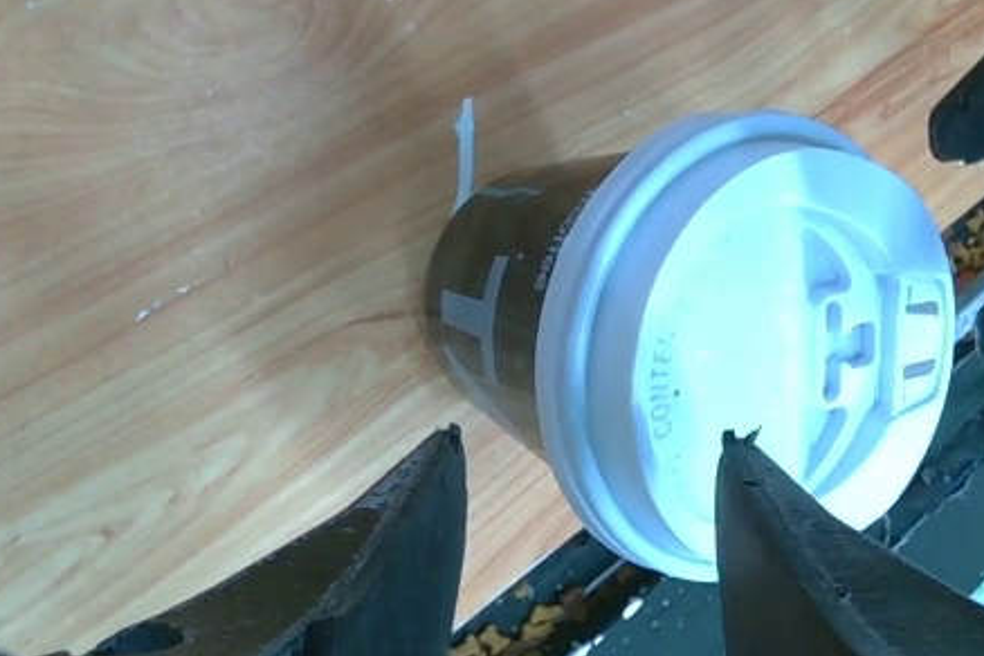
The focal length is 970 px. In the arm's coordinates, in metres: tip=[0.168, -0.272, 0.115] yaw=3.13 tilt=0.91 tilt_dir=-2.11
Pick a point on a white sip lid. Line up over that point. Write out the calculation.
White sip lid: pixel (751, 277)
Where the gripper would land: (545, 436)
Error right in the picture ≈ 0.029 m
Error up in the picture ≈ 0.026 m
Picture right, in the arm's axes = (cos(yaw), sin(yaw)) = (cos(3.13), sin(3.13)) = (-1.000, 0.012)
Picture up, in the arm's axes = (-sin(yaw), cos(yaw)) = (-0.012, -1.000)
Move = error right × picture right + error up × picture up = 0.029 × (-1.000, 0.012) + 0.026 × (-0.012, -1.000) = (-0.029, -0.026) m
Goal = tip + move = (0.168, -0.272) + (-0.029, -0.026) = (0.139, -0.298) m
Distance to move = √((-0.029)² + (-0.026)²) = 0.039 m
Lined up before moving (within 0.02 m)? 0.039 ≥ 0.02, so no
